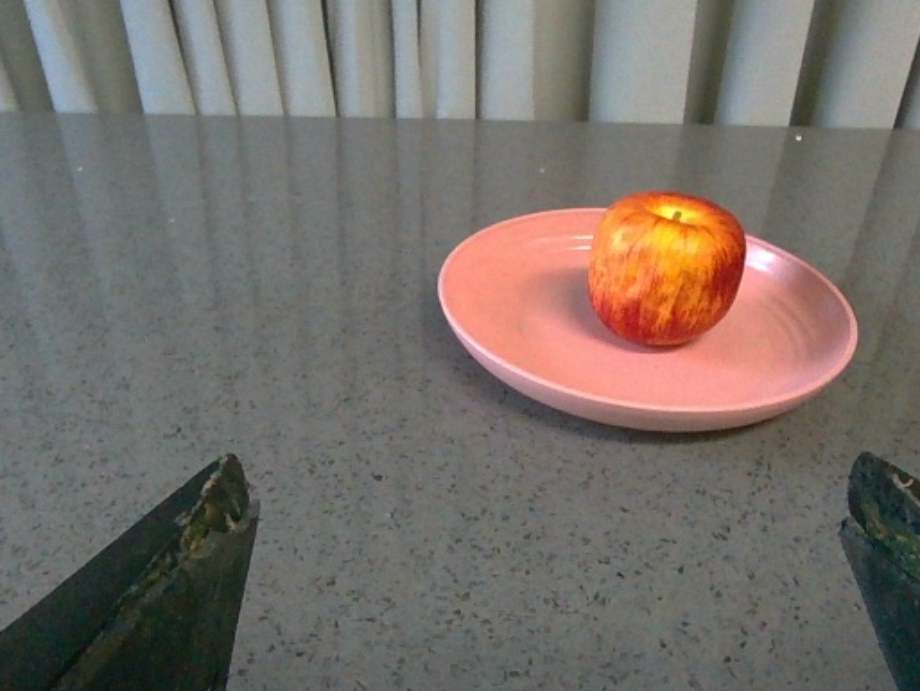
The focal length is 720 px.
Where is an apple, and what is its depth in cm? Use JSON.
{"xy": [669, 250], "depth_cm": 29.9}
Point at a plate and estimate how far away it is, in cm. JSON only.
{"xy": [513, 284], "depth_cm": 38.4}
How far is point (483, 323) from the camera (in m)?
0.34
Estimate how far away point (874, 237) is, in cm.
48.2
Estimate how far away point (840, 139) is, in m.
0.68
